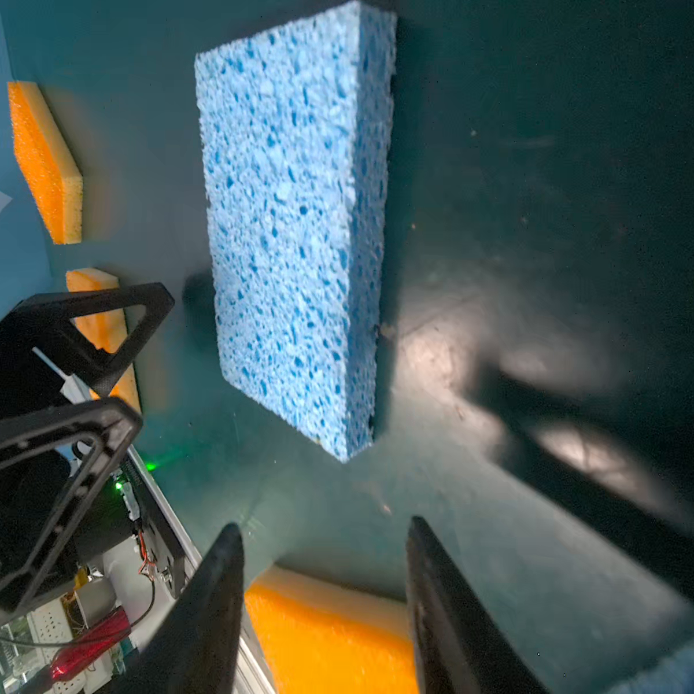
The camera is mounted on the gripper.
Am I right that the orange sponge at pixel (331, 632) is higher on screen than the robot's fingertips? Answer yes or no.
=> no
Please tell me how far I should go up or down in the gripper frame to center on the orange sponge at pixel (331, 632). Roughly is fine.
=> 8 centimeters down
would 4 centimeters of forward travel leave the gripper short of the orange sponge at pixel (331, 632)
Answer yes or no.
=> no
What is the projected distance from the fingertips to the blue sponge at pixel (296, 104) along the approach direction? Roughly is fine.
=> 6 centimeters
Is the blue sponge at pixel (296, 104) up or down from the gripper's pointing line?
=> up
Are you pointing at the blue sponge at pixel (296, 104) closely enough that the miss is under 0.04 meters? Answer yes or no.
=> no
